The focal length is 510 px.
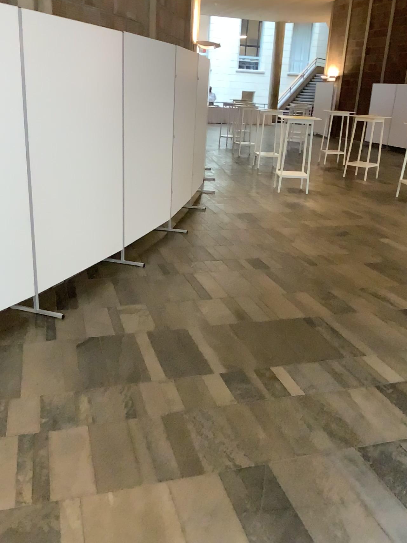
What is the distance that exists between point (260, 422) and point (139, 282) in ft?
6.58

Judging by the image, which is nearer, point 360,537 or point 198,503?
point 360,537

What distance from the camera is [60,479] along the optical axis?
82.7 inches

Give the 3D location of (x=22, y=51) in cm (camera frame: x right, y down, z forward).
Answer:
(-107, -130, 300)

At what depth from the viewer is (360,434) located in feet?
8.09

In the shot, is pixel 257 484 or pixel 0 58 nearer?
pixel 257 484

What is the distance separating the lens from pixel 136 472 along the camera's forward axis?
2.16m

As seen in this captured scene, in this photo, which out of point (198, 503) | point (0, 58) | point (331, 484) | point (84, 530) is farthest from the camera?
point (0, 58)

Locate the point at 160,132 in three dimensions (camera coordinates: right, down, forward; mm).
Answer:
(-422, -1367, 4977)

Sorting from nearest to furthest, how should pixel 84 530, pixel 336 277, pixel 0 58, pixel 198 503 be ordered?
pixel 84 530 < pixel 198 503 < pixel 0 58 < pixel 336 277

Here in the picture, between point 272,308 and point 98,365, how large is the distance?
1478mm

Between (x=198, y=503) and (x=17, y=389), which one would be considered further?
(x=17, y=389)

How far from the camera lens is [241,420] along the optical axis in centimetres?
254

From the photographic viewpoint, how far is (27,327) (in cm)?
338

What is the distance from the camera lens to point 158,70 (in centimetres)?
472

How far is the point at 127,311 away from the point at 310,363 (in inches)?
54.1

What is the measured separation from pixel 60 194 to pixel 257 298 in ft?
5.55

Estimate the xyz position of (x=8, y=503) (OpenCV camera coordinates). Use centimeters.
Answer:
(-76, 90, 197)

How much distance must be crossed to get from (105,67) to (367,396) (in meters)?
2.99

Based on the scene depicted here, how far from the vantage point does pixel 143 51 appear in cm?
443

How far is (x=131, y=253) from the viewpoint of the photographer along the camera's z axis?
16.0 feet

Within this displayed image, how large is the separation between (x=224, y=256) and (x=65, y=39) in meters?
2.40

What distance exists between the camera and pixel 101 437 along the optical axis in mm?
2366
